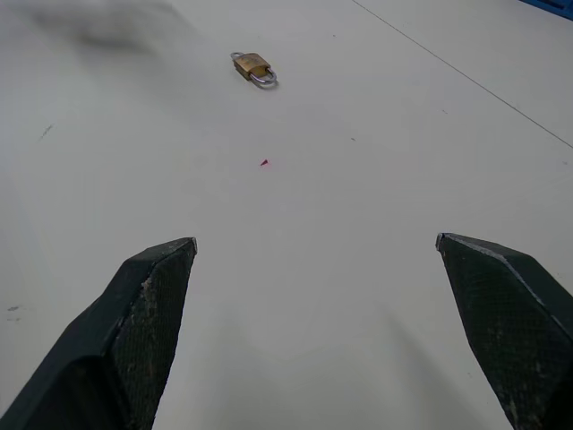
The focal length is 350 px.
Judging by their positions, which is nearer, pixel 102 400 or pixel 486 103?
pixel 102 400

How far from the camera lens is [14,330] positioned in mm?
157

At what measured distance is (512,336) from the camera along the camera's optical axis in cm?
6.9

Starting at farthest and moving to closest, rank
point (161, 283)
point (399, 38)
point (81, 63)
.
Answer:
point (399, 38) → point (81, 63) → point (161, 283)

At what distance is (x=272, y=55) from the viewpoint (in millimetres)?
327

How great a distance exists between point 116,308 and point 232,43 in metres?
0.325

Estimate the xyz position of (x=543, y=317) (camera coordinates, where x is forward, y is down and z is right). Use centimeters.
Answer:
(6.1, 1.8, 4.6)

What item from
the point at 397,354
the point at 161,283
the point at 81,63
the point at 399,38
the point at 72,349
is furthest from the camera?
the point at 399,38

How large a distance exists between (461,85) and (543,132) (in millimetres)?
84

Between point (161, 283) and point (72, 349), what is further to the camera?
point (161, 283)

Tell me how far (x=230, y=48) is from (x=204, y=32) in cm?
3.8

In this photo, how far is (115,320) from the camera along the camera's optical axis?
6.0 centimetres

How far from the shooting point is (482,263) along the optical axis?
0.080 meters

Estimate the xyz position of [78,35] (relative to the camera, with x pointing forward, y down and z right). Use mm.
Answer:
(317, -165, -188)

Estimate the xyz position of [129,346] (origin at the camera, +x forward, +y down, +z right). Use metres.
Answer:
(0.062, 0.024, -0.027)

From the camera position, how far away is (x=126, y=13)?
1.139 feet

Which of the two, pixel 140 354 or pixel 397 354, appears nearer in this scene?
pixel 140 354

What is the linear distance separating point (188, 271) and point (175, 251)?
1.4cm

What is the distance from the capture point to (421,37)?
39.3 cm

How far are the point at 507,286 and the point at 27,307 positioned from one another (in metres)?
0.195

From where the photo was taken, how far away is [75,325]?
0.060m

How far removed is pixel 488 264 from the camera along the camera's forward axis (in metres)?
0.078

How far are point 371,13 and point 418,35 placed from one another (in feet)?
0.217
